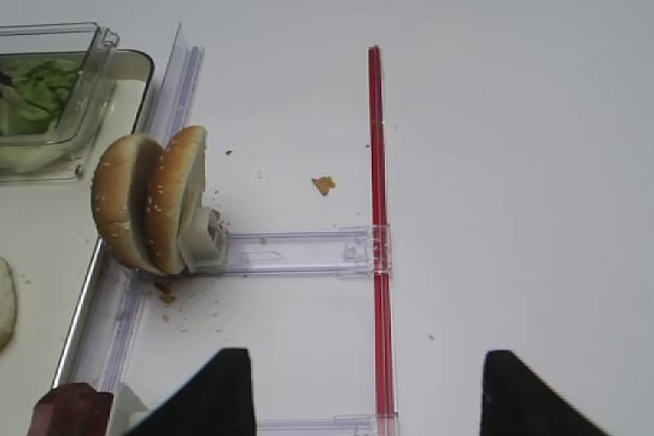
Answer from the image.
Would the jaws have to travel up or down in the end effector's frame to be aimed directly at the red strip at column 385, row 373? It's down.
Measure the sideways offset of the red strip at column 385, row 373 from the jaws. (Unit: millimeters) 11 mm to the right or so.
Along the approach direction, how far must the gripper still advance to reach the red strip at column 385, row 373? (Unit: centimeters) That'd be 20.1 cm.
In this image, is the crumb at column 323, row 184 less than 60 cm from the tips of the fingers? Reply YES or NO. YES.
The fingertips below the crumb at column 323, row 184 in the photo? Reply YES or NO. YES.
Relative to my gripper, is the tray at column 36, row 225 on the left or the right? Left, that's it.
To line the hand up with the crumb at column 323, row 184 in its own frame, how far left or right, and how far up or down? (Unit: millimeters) It's 32 mm to the left and 57 mm down in the gripper's frame.
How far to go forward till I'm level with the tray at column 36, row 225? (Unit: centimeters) Looks like 30.0 cm.
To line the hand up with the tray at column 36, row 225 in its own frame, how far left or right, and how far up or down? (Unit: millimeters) The alignment correction needed for the tray at column 36, row 225 in the end effector's frame is 236 mm to the left and 78 mm down.
